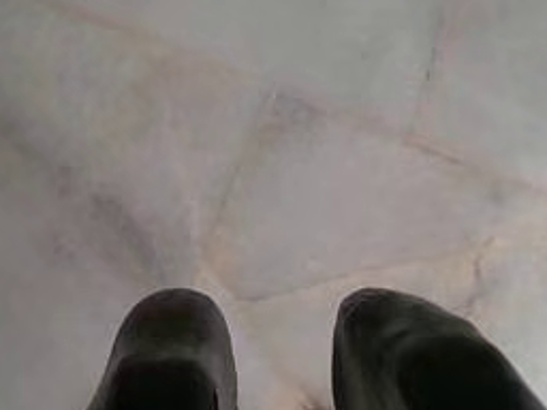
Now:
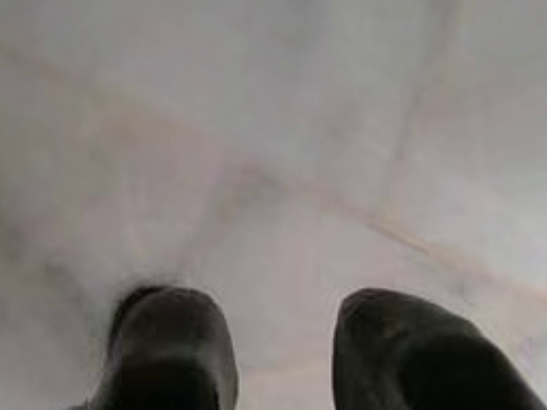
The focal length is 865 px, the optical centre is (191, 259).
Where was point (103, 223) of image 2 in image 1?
[149, 154]
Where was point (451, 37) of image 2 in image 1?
out of view
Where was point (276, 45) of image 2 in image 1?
out of view
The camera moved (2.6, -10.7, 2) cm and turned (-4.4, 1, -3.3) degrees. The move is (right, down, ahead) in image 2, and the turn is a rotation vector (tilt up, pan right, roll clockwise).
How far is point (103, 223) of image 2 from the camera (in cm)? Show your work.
Same point in image 1: (149, 154)
Lens distortion: small
Without the rotation = (149, 154) rotated by (4.4, -1, 3.3) degrees = (141, 83)
Parallax in y = 83 - 223 = -140 px
Pixels from centre = 83 - 259 = -176 px
Depth = (focal length * move down - pixels from centre * move ahead) / parallax = (865 * (-10.7) - (-176) * 2) / (-140) = (-9255.5 - (-352)) / (-140) = -8903.5 / (-140) = 63.6 cm
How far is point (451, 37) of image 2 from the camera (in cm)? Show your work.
Same point in image 1: out of view, so can't triangulate
Depth: about 64.1 cm
